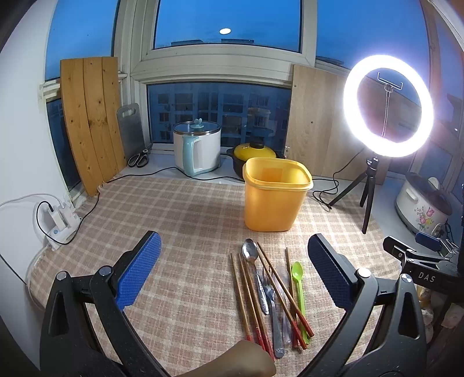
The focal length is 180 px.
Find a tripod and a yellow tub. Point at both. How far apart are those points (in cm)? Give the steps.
Tripod: at (373, 162), depth ≈ 36.6 cm
Yellow tub: at (277, 185), depth ≈ 32.2 cm
Offset across the image ≈ 29.7 cm
Depth offset = 36.6 - 32.2 = 4.4 cm
Total distance = sqrt(offset across the image^2 + depth offset^2) = sqrt(29.7^2 + 4.4^2) = 30.0 cm
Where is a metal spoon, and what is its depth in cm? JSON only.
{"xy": [248, 248], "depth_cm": 35.0}
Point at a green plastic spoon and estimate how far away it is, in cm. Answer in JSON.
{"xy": [297, 268], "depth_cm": 31.1}
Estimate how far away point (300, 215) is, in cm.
46.0
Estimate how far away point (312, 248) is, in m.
0.098
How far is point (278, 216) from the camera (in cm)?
37.3
